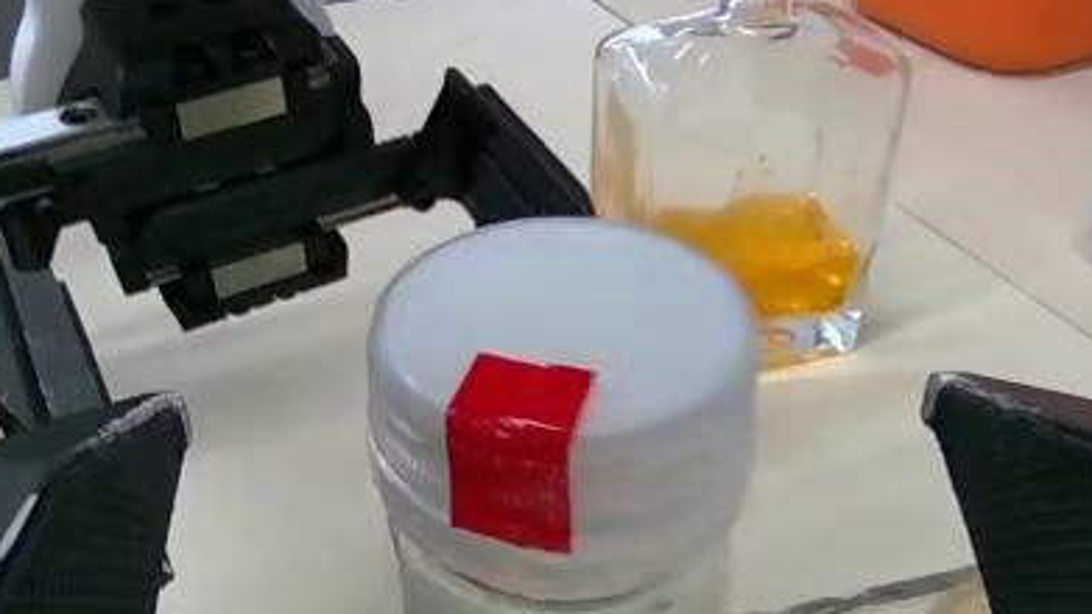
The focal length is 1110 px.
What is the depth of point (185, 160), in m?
0.192
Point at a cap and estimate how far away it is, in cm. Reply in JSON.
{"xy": [565, 394], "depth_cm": 9.3}
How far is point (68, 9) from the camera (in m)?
0.194
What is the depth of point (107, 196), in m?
0.191
